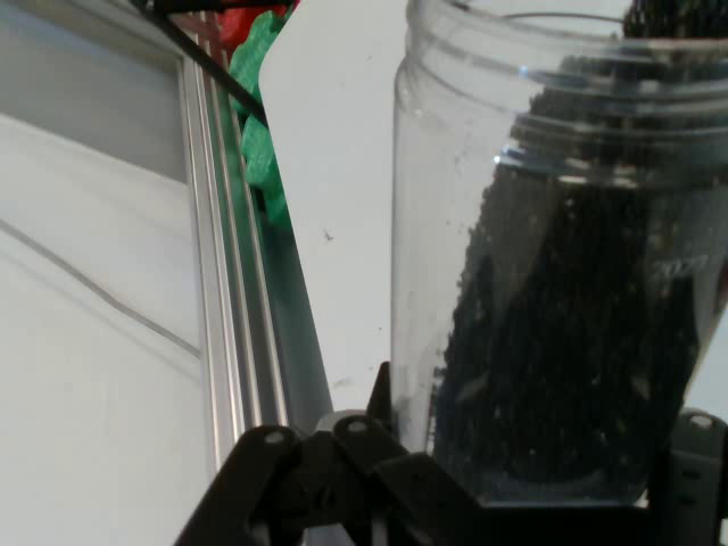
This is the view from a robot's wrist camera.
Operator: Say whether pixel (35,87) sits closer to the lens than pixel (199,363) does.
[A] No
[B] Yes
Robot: A
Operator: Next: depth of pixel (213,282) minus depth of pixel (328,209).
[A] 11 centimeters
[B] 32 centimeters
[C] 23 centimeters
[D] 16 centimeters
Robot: D
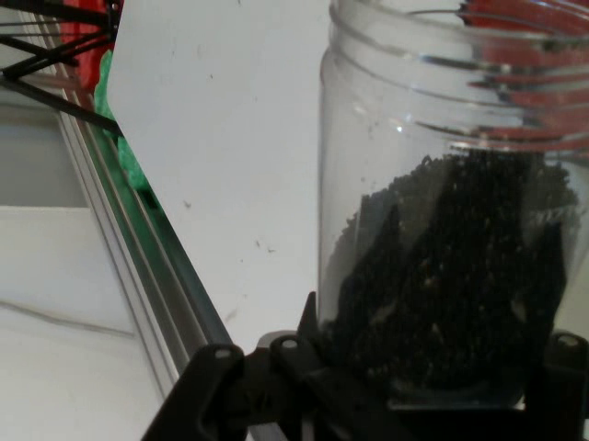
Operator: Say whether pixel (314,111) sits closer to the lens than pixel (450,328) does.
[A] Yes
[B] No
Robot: B
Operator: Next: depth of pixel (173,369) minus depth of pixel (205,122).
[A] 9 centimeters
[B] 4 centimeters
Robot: A
